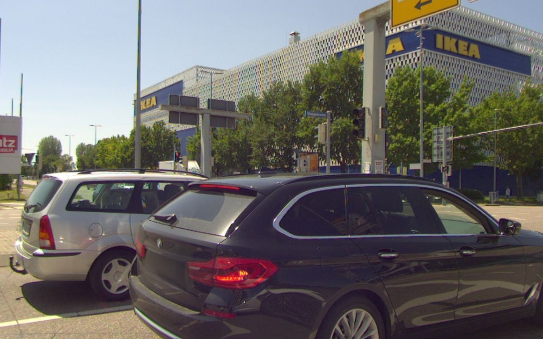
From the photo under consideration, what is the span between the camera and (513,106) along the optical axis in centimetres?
5633

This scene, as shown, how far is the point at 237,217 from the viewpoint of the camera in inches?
122

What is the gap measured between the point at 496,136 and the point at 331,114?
65.8 feet

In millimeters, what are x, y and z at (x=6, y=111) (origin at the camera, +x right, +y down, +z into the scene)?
(-19863, -4165, 32427)

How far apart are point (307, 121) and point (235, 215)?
62.3 meters

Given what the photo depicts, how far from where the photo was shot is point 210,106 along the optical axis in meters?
29.2

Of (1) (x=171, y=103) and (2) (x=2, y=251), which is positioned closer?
(2) (x=2, y=251)

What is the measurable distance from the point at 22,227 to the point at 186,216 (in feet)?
10.0

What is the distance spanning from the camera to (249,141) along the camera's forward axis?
246 ft

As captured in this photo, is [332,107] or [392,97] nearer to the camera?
[392,97]

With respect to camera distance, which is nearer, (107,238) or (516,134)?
(107,238)

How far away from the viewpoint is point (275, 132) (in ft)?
235

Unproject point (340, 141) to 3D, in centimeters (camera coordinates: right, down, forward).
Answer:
(875, -346, 6149)

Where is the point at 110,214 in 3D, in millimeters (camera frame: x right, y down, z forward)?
(-1850, 499, 5119)

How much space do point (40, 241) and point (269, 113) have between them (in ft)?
228

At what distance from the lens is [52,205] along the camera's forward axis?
15.9 feet

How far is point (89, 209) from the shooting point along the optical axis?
5044mm

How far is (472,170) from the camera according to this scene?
80.1m

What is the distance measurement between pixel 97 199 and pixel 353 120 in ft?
26.5

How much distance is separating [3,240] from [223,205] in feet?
22.0

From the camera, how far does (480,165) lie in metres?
81.5

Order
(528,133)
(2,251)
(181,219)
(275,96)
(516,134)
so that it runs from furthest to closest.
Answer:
1. (275,96)
2. (516,134)
3. (528,133)
4. (2,251)
5. (181,219)

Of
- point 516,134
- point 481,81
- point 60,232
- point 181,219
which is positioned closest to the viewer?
point 181,219
